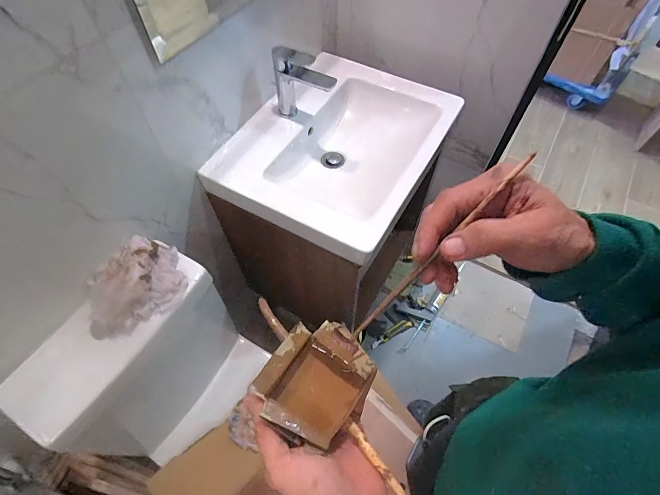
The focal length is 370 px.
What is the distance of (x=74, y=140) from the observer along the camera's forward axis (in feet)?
1.861

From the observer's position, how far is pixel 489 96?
1076 millimetres

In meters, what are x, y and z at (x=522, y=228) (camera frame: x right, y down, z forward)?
(0.118, -0.012, 0.226)

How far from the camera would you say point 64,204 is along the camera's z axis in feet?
1.941

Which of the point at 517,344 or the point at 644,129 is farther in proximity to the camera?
the point at 644,129

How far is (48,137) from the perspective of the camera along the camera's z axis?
53.1 cm

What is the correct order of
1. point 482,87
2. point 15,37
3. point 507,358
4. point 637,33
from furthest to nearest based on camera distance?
point 637,33
point 507,358
point 482,87
point 15,37

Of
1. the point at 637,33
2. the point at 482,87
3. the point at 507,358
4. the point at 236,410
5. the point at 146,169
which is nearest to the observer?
the point at 146,169

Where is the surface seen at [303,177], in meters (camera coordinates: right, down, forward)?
(-0.065, -0.175, 0.921)

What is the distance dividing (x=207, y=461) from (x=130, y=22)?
849 millimetres

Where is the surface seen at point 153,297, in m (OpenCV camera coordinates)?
(-0.333, 0.094, 0.693)

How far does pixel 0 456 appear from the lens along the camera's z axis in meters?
0.723

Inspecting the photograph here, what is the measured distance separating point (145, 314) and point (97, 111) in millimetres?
356

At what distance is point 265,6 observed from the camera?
85.0cm

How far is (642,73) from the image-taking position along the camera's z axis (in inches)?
82.61

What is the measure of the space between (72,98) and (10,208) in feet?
0.608

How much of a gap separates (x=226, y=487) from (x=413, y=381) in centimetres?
88.1

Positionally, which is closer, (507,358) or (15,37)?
(15,37)

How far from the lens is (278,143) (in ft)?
2.927

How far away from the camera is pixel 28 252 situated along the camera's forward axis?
0.589 m

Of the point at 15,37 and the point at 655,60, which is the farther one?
the point at 655,60

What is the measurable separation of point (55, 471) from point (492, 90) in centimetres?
142.4

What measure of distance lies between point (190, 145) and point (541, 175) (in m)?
2.014
